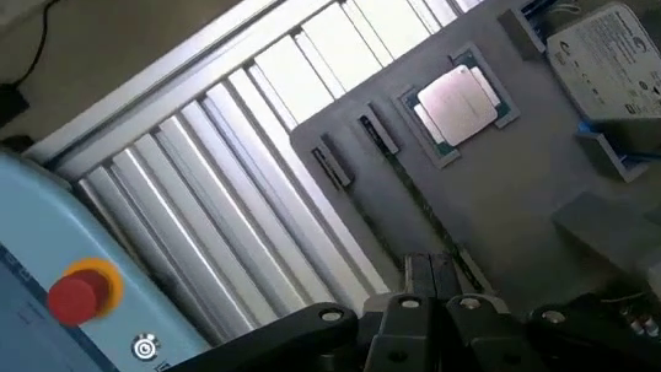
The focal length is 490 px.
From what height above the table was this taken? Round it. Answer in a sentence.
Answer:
It's 33 cm up.
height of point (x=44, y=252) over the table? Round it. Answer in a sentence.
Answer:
It's 5 cm up.
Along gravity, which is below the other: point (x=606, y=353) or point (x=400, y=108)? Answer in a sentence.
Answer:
It's point (x=400, y=108).
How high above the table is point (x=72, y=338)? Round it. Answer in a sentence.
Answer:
Its height is 4 cm.
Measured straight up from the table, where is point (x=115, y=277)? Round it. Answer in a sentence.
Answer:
It's 4 cm up.
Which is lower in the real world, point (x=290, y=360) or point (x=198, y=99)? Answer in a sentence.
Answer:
It's point (x=198, y=99).
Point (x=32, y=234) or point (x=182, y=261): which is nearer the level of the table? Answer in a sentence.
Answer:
Point (x=182, y=261) is lower.
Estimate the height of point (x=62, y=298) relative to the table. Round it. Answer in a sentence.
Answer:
It's 6 cm up.
